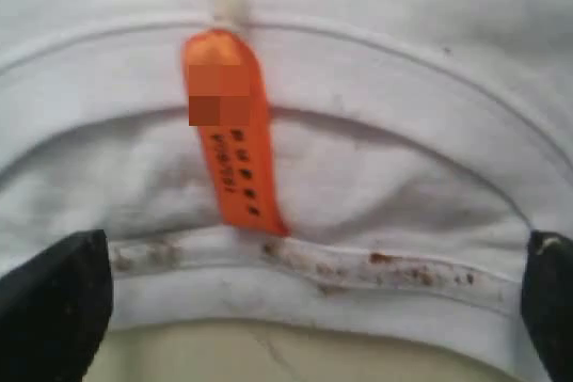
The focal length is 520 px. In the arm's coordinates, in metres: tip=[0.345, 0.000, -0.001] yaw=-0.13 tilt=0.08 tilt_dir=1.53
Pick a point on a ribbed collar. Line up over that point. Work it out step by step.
Ribbed collar: at (327, 270)
Where the gripper would land: (321, 245)
Offset right in the picture ≈ 0.001 m
Offset up in the picture ≈ -0.007 m
Picture right, in the arm's axes = (cos(yaw), sin(yaw)) = (cos(-0.13), sin(-0.13)) = (0.992, -0.130)
Picture up, in the arm's axes = (-sin(yaw), cos(yaw)) = (0.130, 0.992)
Move = offset right * picture right + offset up * picture up = 0.001 * (0.992, -0.130) + (-0.007) * (0.130, 0.992) = (0.000, -0.007) m
Goal = tip + move = (0.345, 0.000) + (0.000, -0.007) = (0.345, -0.007) m
Distance to move = sqrt(0.000^2 + (-0.007)^2) = 0.007 m
Lined up before the move (within 0.02 m)? 0.007 < 0.02, so yes
